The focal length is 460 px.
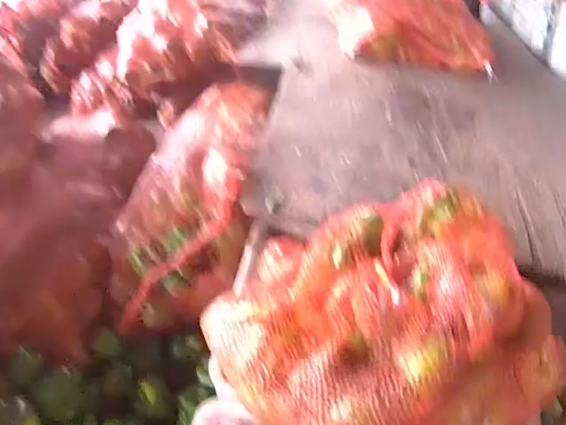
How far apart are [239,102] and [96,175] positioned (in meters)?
0.462

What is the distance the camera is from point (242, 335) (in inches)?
20.97

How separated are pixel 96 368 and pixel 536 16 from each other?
5.932 feet

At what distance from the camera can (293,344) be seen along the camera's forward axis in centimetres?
51.5

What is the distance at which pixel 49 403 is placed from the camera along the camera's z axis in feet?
2.569

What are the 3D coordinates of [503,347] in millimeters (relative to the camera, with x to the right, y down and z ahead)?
(300, 154, 535)

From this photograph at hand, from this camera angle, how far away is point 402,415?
48.6 cm

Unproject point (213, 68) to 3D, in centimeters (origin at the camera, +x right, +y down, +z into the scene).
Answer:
(-20.7, -48.3, 147.3)

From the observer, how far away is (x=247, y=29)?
4.914 feet

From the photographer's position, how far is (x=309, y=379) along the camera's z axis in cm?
49.9

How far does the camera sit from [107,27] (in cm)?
184.7

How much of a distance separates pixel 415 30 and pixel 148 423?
3.818 ft

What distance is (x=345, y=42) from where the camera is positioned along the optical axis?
121.3 cm

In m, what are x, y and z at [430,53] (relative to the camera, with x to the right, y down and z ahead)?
(0.421, -0.433, 1.151)

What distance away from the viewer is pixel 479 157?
94.4cm
